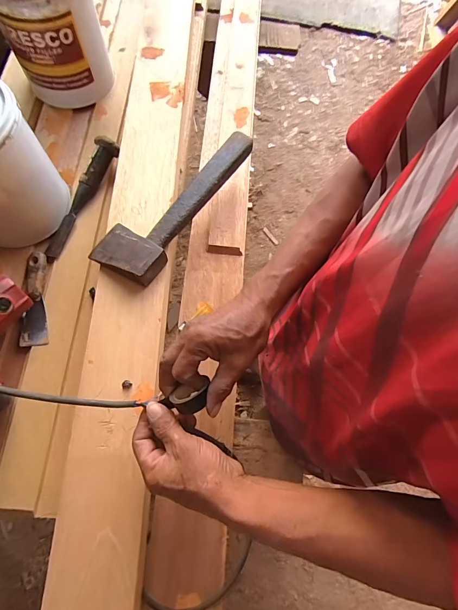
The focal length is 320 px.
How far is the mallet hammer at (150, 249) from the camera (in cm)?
53.9
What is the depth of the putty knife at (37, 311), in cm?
53.7
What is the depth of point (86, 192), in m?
0.575
